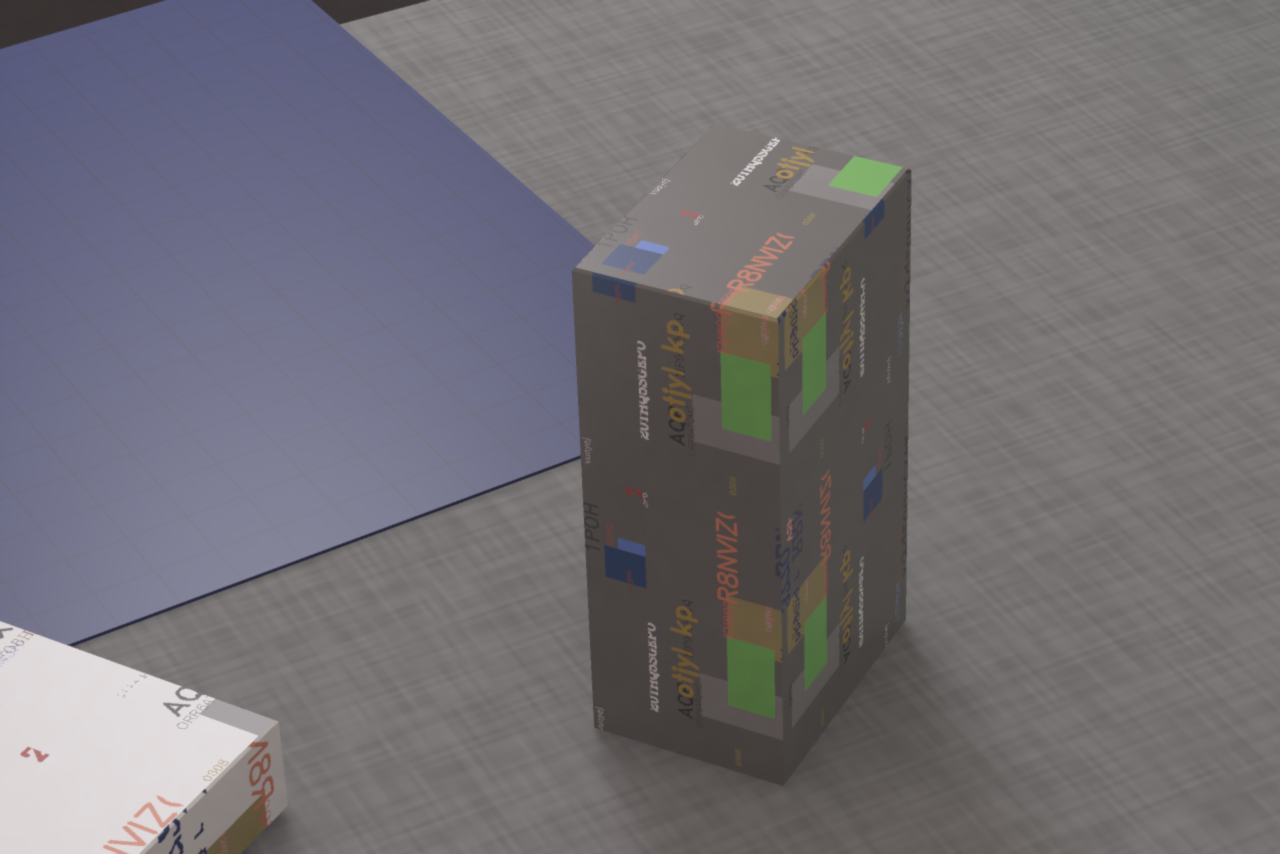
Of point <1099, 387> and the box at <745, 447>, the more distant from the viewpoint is point <1099, 387>.
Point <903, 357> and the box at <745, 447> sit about 85 millimeters from each other.
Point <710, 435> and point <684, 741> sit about 113 millimeters from each other.
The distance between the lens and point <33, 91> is 1417 millimeters.
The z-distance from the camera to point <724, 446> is 1006 millimeters.
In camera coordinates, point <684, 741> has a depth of 1075 millimeters.
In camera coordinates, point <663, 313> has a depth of 991 millimeters.
